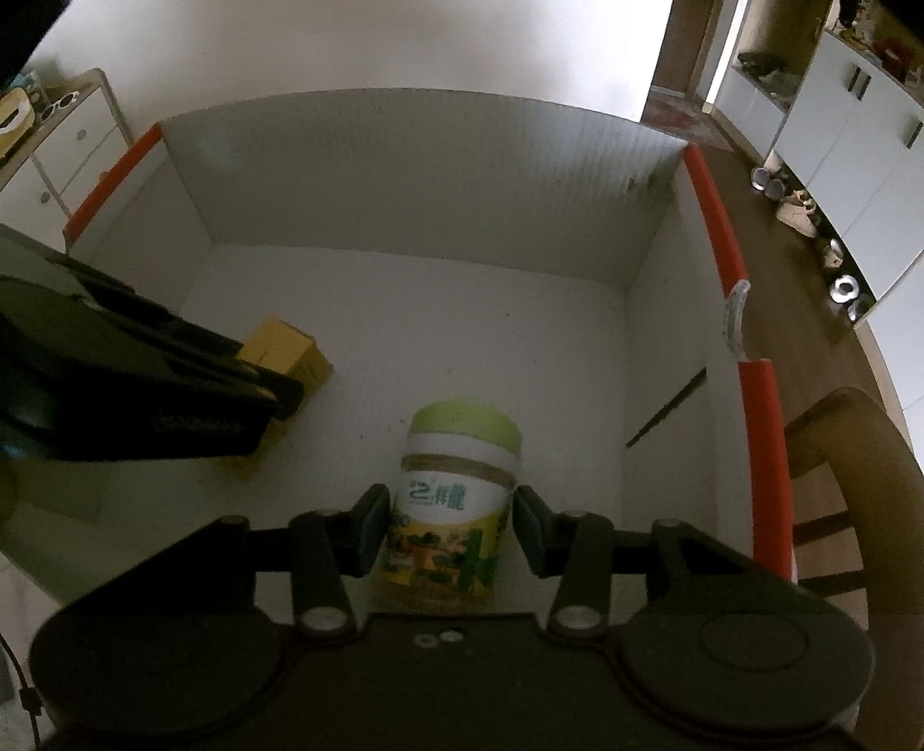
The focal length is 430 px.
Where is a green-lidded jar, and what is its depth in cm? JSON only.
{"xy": [460, 463], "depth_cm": 14.3}
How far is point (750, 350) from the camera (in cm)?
112.9
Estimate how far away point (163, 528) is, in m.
0.17
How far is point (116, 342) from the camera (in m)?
0.07
